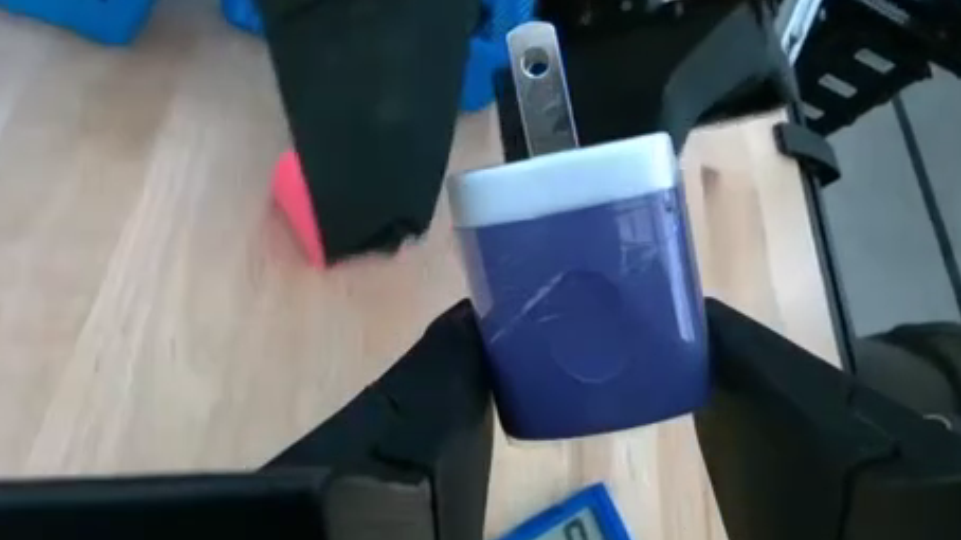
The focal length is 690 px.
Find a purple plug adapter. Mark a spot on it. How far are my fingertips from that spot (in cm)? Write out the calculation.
Where the fingertips would meet: at (586, 321), depth ≈ 11.0 cm
Purple plug adapter: at (585, 291), depth ≈ 8.5 cm
Ahead = object depth - fingertip depth = 8.5 - 11.0 = -2.5 cm
Right of the fingertips ≈ -0.2 cm
Down from the fingertips ≈ -0.8 cm
Total distance = √(ahead² + right² + down²) = √((-2.5)² + (-0.2)² + (-0.8)²) = 2.6 cm
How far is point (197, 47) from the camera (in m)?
0.292
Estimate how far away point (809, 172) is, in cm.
47.3
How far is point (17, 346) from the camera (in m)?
0.213
